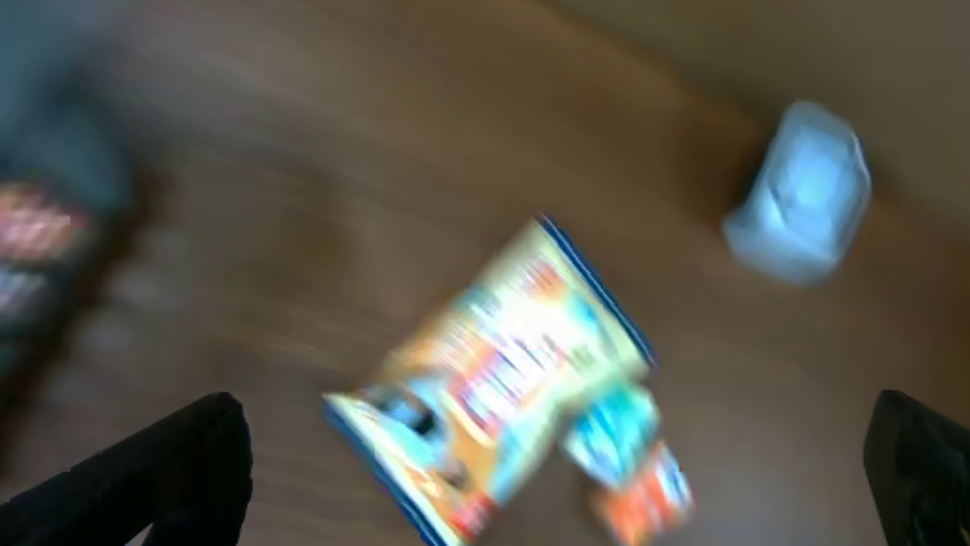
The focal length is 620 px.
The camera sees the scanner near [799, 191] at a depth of 56 cm.
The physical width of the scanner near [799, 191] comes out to 10 cm.
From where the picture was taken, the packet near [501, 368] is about 46 cm away.
